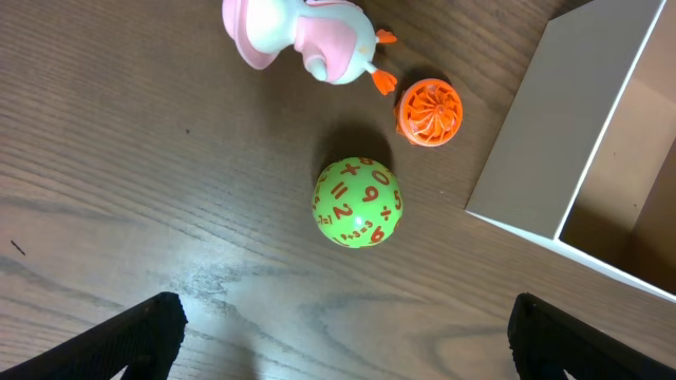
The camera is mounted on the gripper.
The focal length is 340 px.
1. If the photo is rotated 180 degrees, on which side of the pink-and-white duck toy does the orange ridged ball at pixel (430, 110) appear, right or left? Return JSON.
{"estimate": "left"}
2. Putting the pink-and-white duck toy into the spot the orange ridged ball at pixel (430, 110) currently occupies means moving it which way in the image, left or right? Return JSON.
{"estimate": "right"}
